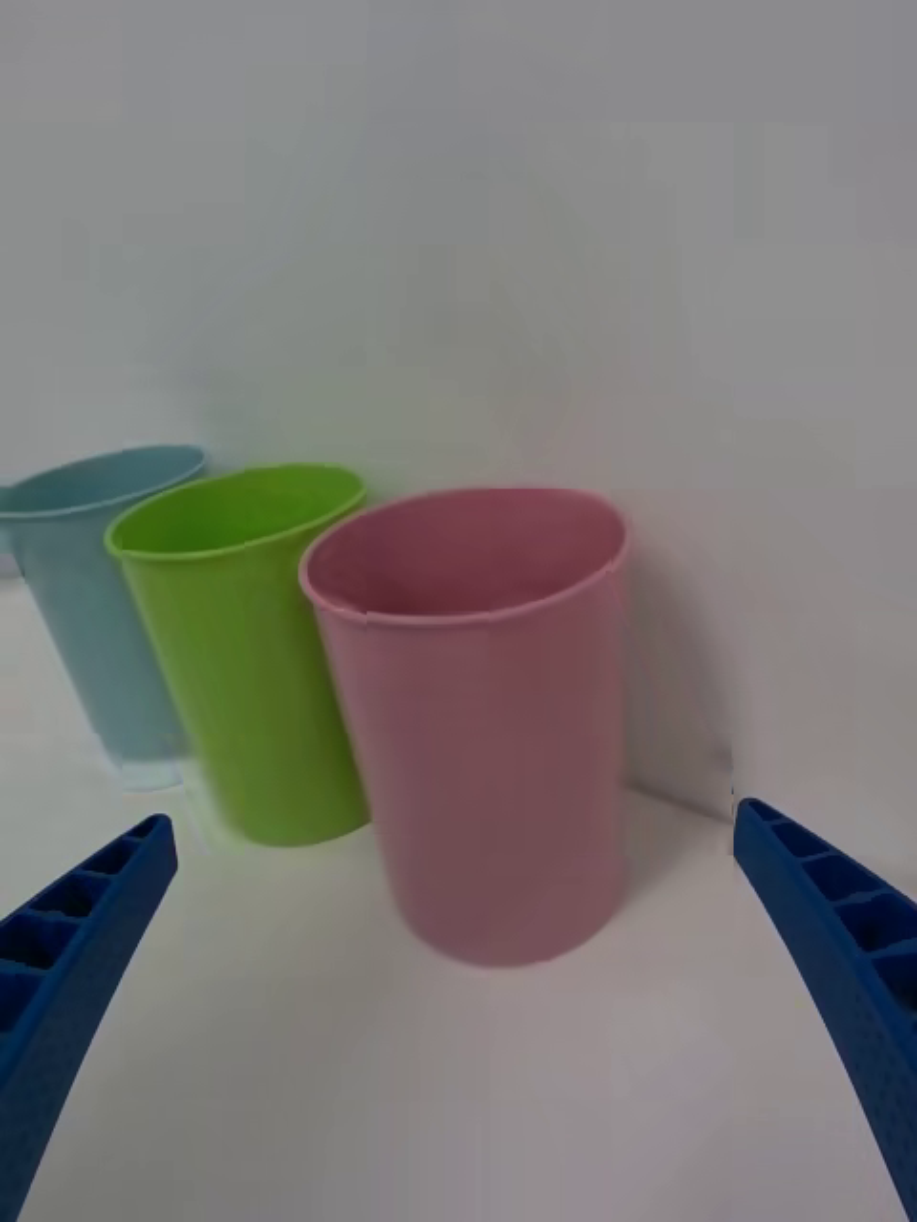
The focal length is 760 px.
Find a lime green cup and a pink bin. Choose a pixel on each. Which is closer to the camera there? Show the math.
Lime green cup: at (249, 650), depth ~ 43.4 cm
Pink bin: at (478, 726), depth ~ 33.0 cm
Comparison: 33.0 < 43.4
Closer to the camera: pink bin
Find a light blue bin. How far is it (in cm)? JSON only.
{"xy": [106, 592], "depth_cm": 53.2}
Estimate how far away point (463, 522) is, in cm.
43.1
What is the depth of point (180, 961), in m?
0.434
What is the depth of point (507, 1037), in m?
0.369
